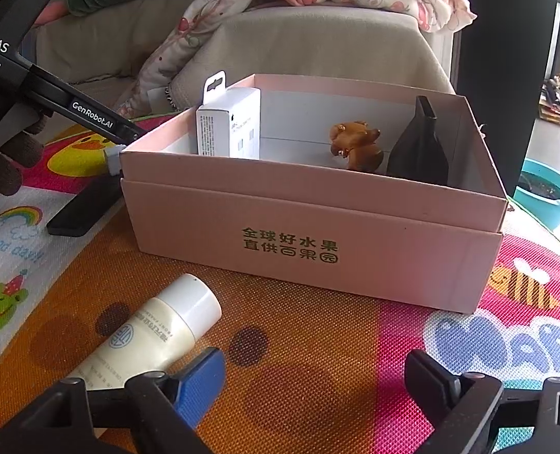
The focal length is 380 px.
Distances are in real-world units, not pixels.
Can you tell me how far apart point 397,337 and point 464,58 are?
858mm

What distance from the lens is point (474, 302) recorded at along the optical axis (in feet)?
0.563

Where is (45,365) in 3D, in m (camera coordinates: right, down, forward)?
(-0.120, 0.065, 0.159)

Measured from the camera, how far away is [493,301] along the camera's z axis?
0.599 feet

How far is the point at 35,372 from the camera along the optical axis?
0.506ft

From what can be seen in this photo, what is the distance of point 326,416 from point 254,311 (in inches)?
2.66

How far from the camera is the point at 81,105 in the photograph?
22.6cm

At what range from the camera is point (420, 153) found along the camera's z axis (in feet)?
0.827

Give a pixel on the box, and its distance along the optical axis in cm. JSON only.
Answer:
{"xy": [308, 247], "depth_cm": 18.6}

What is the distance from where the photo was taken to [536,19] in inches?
27.56

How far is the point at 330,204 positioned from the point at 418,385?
89mm

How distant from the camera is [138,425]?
0.072 m

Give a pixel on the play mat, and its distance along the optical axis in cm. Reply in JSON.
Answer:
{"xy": [308, 355], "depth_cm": 16.4}

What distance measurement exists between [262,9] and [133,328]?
0.450m

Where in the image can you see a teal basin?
(548, 196)

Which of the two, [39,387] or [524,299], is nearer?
[39,387]

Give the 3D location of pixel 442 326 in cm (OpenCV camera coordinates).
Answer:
(7.9, 4.8, 17.3)

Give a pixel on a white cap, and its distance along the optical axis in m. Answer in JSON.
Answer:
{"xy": [190, 303], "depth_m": 0.160}

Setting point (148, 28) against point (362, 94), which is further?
point (148, 28)

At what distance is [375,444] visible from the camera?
125 millimetres
